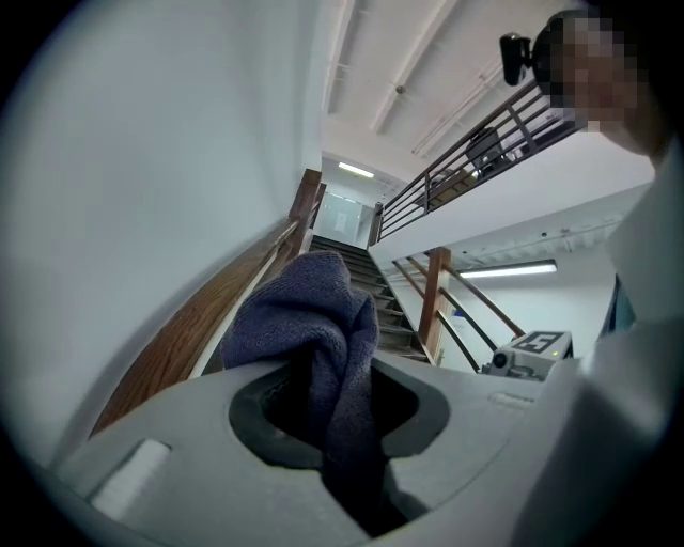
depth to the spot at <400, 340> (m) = 1.46
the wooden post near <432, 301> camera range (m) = 1.41
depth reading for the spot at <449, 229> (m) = 1.42
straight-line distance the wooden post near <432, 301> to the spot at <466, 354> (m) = 0.57
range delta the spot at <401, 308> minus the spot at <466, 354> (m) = 0.84
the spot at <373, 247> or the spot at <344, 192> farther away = spot at <344, 192>
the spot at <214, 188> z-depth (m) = 0.27
